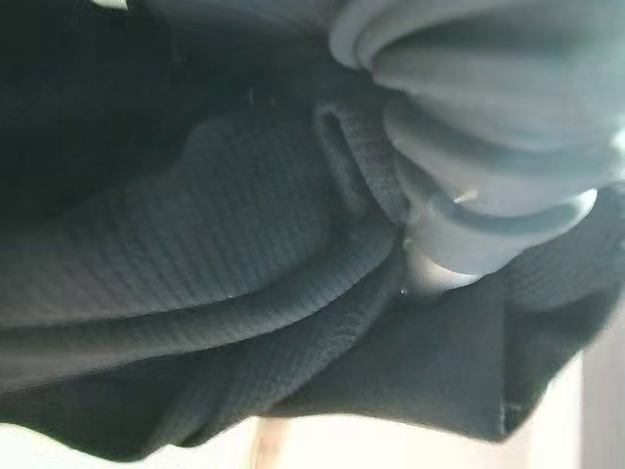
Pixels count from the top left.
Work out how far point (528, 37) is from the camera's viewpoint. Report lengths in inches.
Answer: I'd estimate 1.5 inches.
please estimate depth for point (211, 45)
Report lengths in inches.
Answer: 2.7 inches or so.
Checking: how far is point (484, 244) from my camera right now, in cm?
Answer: About 6.1 centimetres from the camera.
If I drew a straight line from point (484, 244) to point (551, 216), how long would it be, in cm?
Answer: It's about 1.2 centimetres.
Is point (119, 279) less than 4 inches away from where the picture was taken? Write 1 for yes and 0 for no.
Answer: 1
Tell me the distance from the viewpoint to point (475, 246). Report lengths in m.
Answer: Point (475, 246) sits about 0.061 metres away.
